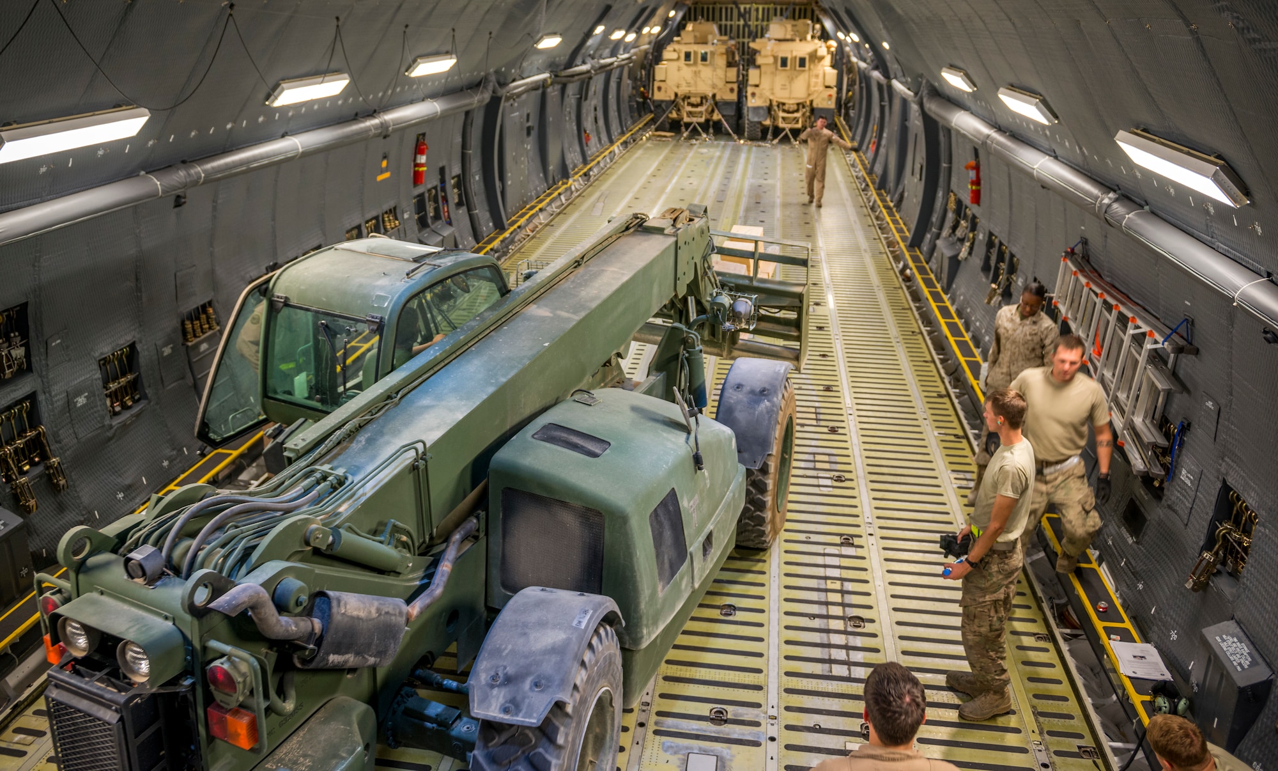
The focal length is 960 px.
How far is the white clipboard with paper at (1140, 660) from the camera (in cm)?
569.9
